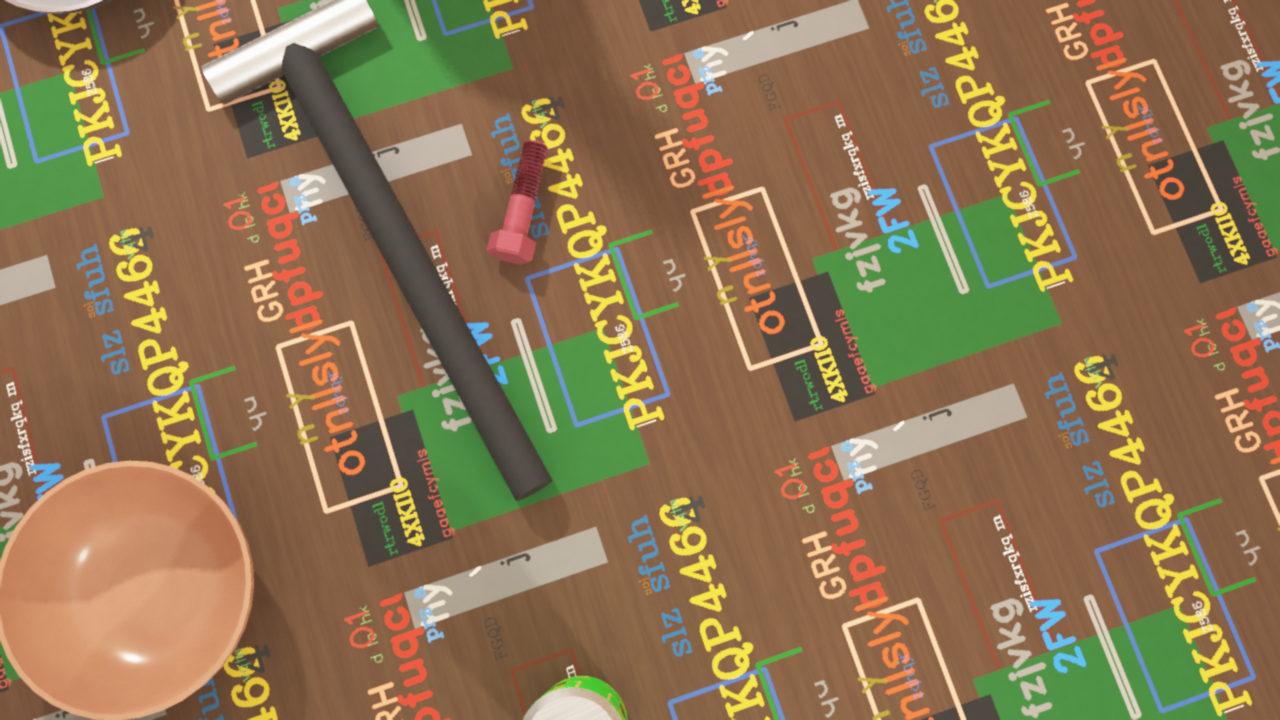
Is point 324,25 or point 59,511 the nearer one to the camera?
point 59,511

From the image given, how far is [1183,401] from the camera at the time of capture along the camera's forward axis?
30.76 inches

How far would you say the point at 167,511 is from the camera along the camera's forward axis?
2.466ft

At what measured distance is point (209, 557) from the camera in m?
0.75

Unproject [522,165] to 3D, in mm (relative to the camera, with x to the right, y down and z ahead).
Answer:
(-73, -121, 790)

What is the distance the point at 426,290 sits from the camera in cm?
76.6

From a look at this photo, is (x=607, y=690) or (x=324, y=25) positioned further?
(x=324, y=25)

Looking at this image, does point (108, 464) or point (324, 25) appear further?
point (324, 25)

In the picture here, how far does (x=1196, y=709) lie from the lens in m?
0.74

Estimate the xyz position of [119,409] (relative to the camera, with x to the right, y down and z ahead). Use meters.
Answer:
(-0.317, 0.030, 0.775)

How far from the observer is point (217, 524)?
742 millimetres

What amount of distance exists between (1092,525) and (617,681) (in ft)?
0.98

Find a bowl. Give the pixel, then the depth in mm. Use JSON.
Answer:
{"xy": [124, 590], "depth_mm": 750}

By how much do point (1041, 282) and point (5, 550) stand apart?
0.63 meters

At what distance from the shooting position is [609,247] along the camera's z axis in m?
0.80

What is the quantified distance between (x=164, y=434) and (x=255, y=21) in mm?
274

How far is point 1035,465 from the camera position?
773mm

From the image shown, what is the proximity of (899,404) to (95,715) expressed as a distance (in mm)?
491
